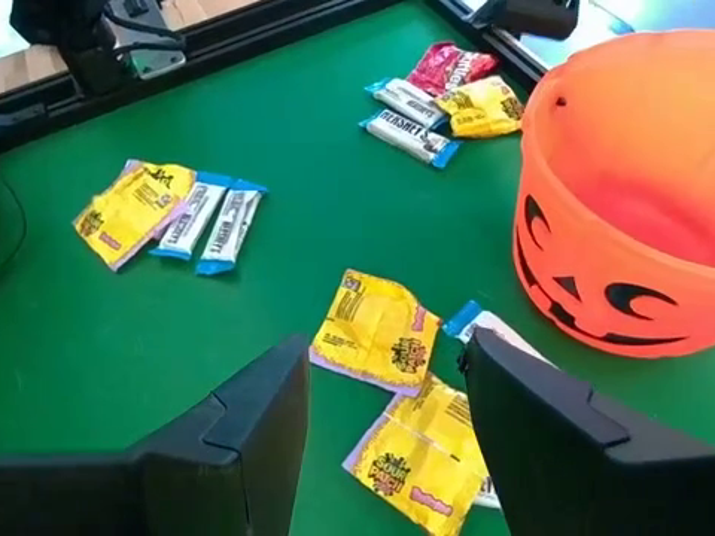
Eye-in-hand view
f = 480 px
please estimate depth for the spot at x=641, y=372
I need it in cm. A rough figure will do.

31

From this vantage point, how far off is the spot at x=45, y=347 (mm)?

356

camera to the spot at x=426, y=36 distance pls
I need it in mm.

525

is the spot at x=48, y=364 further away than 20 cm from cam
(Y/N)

Y

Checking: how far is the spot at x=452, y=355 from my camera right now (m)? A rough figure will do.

0.33

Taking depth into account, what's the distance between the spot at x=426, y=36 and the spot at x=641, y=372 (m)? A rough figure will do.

0.40

